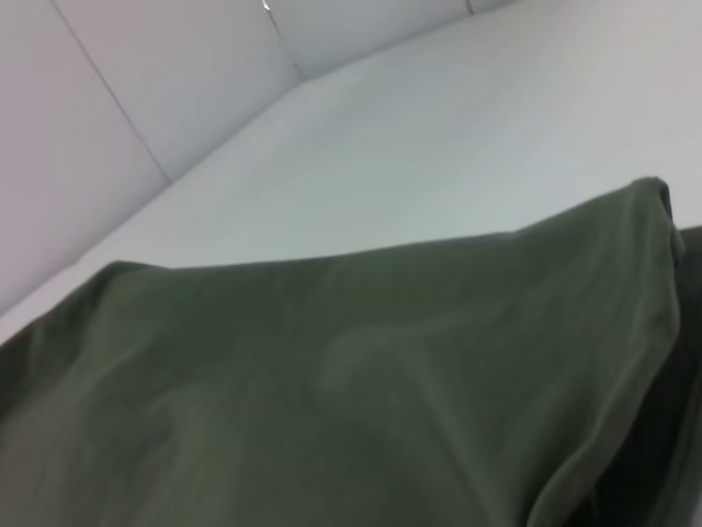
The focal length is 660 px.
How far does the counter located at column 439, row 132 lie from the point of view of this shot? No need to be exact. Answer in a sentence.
The z-distance from the camera to the counter located at column 439, row 132 is 0.66 meters.
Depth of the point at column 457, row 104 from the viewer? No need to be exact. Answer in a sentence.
The z-distance from the camera to the point at column 457, row 104 is 0.71 meters.
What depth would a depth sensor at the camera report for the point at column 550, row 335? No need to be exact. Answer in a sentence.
From where the picture was taken, the point at column 550, row 335 is about 0.29 meters away.
